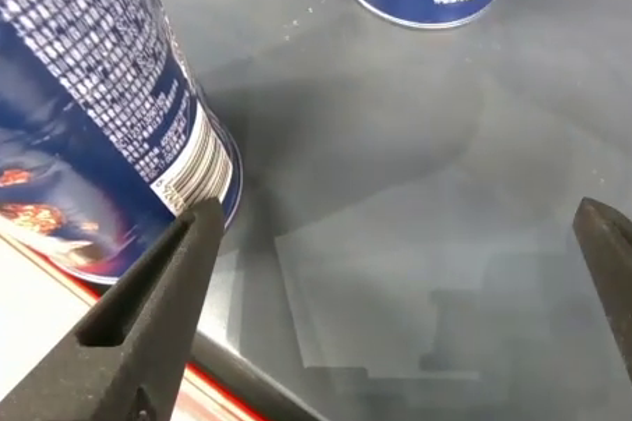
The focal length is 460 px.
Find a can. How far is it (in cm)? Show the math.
Pixel: (433, 4)
Edges: (363, 4), (488, 4)
Size in the image = 488 - 363 = 125 px
Physical size ≈ 5.0 cm
Depth = focal length · physical size / size in the image = 460 · 5.0 / 125 = 18.4 cm
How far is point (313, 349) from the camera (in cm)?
13.5
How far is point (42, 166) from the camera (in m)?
0.088
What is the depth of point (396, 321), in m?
0.138
